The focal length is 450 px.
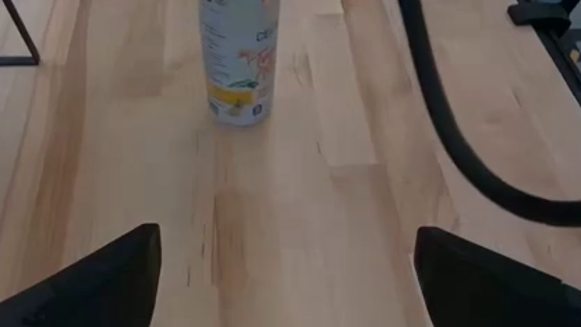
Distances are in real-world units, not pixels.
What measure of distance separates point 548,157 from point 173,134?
316mm

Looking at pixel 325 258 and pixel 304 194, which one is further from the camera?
pixel 304 194

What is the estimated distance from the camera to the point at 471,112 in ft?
1.36

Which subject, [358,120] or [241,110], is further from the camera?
[358,120]

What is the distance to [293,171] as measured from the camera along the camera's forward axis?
1.198ft

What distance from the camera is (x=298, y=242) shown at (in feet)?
1.09

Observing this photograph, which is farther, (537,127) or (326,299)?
(537,127)

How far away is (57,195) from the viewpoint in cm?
33.6

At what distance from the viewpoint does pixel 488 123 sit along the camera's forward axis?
1.342 ft

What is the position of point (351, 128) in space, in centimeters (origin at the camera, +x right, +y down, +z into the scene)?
(5.2, -3.0, 39.5)

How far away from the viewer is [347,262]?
1.069ft

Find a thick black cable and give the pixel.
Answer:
[473,164]

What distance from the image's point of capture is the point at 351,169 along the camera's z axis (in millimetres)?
371

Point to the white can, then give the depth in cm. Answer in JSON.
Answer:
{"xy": [237, 43], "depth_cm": 31.1}

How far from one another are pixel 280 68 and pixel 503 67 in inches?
8.49

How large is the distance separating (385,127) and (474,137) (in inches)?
3.02

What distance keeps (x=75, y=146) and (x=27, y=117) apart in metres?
0.06

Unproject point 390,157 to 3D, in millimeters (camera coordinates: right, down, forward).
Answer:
(82, -4, 381)

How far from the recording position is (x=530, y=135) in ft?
1.33
